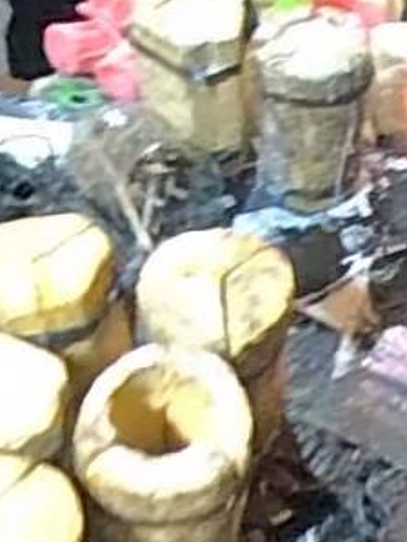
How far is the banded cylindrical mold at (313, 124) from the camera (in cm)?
84.0
